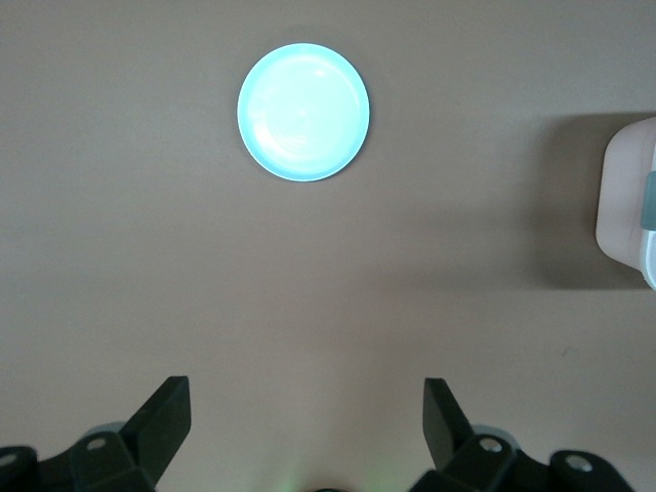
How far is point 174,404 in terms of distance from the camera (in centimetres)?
13.7

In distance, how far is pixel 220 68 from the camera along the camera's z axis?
562mm

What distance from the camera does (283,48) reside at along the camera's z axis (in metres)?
0.539

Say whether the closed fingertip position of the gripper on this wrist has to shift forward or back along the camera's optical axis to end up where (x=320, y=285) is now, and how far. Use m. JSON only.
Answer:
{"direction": "forward", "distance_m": 0.456}

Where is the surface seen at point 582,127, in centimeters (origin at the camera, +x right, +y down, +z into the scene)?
(35.8, -17.5, 56.1)

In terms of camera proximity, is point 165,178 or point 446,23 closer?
point 446,23

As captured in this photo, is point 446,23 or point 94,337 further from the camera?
point 94,337

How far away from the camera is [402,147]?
1.887ft

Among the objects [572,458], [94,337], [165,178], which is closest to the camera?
[572,458]

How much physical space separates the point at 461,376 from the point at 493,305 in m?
0.128

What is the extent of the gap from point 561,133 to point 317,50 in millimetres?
365

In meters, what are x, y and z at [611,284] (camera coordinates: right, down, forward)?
(0.430, 0.052, 0.604)

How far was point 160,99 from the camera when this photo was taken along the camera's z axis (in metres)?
0.573

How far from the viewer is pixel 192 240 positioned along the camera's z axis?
0.613m

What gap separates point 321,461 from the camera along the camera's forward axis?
26.83 inches

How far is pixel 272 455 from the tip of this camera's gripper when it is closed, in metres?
0.602

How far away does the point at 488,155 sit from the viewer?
1.879 feet

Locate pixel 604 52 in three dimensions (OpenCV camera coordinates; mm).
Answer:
(375, -271, 541)

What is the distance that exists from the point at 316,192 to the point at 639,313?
0.534 metres

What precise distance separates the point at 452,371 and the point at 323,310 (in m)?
0.233

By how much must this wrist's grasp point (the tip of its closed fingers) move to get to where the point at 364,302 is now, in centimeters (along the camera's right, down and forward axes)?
(6.2, 2.0, 45.8)

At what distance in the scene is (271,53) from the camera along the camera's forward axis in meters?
0.542

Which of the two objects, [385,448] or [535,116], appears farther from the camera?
[385,448]

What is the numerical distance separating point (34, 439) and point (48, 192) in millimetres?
438

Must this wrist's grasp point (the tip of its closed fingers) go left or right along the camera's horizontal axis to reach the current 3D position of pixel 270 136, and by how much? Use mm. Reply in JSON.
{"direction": "left", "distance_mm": 78}

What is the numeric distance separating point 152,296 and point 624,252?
68.2 cm

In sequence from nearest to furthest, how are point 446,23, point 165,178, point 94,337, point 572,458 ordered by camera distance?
point 572,458
point 446,23
point 165,178
point 94,337
